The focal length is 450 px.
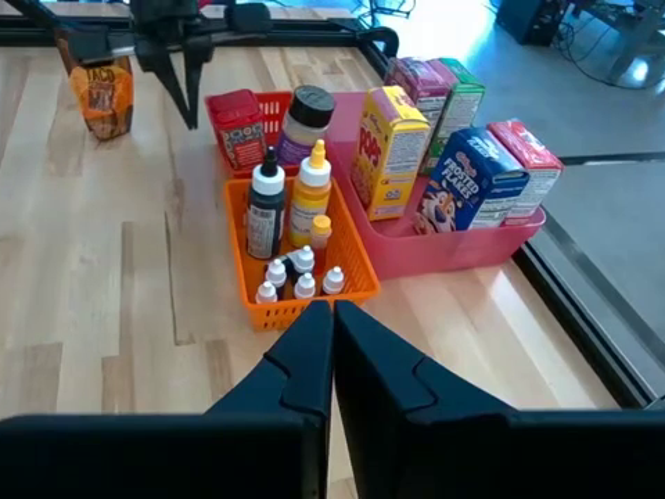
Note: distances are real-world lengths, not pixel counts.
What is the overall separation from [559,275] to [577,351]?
8.6cm

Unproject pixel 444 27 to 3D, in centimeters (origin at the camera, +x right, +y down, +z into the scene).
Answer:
(79.6, -160.3, 329.1)

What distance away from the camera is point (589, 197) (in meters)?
2.149

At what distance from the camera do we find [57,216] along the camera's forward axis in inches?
17.18

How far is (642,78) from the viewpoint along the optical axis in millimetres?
3187

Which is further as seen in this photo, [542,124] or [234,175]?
[542,124]

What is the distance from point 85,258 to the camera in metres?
0.409

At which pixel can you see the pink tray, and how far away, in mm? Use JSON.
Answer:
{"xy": [466, 239], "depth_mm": 435}

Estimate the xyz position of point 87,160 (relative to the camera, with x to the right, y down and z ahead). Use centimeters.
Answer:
(-28.5, -10.4, 50.1)

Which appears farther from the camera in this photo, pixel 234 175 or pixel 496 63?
pixel 496 63

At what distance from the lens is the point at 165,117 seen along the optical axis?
22.81 inches

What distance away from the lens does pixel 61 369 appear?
33.6cm

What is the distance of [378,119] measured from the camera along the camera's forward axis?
444mm

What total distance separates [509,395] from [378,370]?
36.5cm

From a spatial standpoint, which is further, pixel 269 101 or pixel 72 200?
pixel 269 101

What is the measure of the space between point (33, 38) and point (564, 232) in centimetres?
191.5

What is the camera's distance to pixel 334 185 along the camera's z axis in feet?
1.476

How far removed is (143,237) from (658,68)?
4.005 meters
